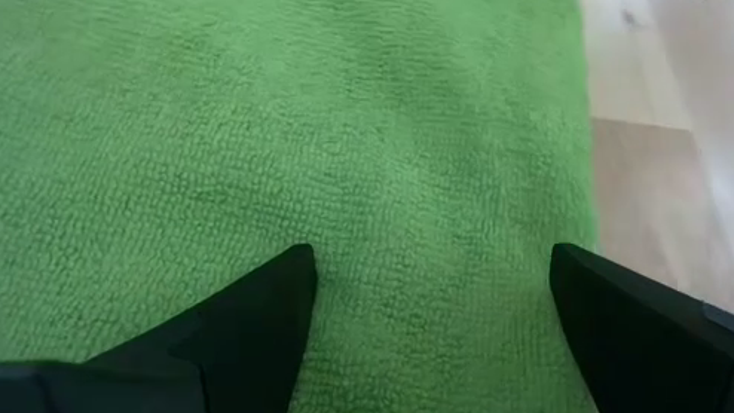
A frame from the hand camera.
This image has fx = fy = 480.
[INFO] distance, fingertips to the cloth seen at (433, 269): 0.2 cm.
